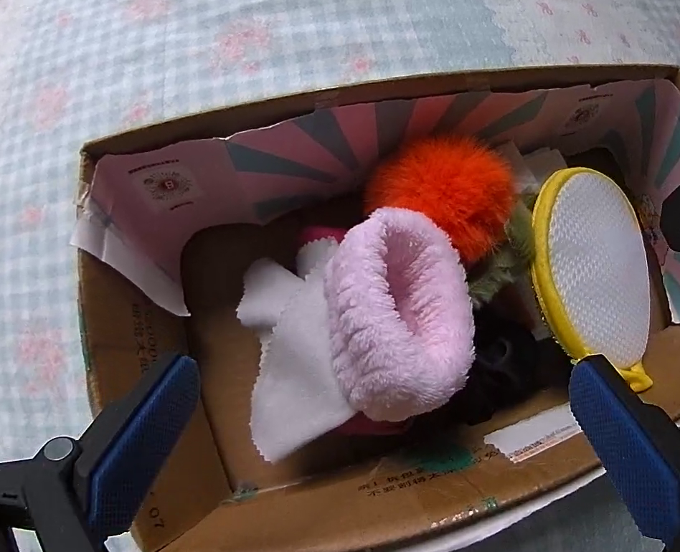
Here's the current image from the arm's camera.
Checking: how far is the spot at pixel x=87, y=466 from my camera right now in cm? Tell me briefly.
7.3 cm or so.
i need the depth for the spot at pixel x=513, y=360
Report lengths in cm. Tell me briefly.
19.1 cm.
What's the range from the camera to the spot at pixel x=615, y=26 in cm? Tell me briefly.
About 29.2 cm.
